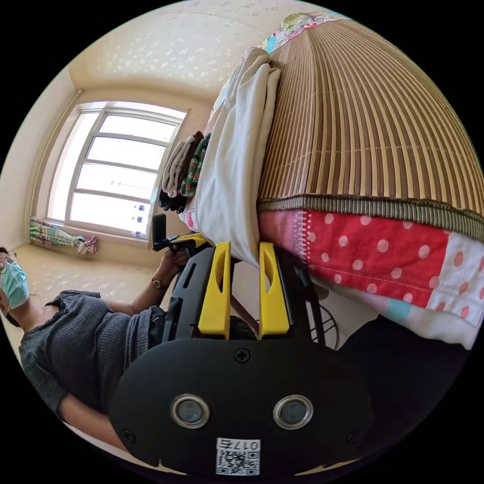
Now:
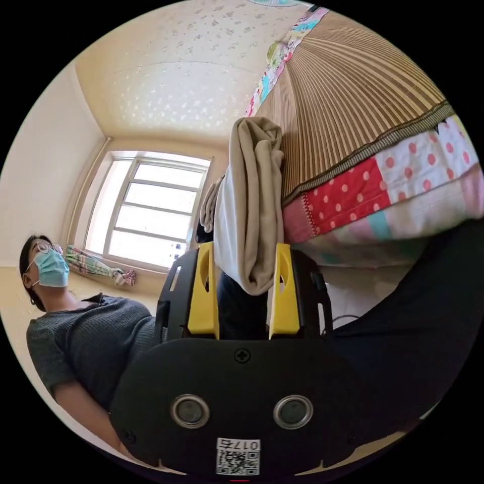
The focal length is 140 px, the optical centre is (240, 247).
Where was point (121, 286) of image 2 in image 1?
[84, 255]
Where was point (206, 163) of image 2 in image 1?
[181, 115]
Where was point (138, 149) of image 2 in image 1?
[108, 100]
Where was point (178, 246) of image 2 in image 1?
[141, 208]
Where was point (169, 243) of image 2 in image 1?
[132, 204]
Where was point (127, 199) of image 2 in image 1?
[89, 156]
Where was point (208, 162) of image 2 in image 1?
[183, 114]
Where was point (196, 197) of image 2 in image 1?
[165, 152]
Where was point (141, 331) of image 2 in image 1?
[102, 339]
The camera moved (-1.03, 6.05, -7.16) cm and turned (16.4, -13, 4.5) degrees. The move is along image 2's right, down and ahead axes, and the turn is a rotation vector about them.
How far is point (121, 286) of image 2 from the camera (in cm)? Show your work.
In image 1: (84, 255)
Lens distortion: too large to triangulate
Estimated depth ≈ 135.2 cm
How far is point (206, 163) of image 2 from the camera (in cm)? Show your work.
In image 1: (181, 115)
Lens distortion: too large to triangulate
Estimated depth ≈ 182.4 cm
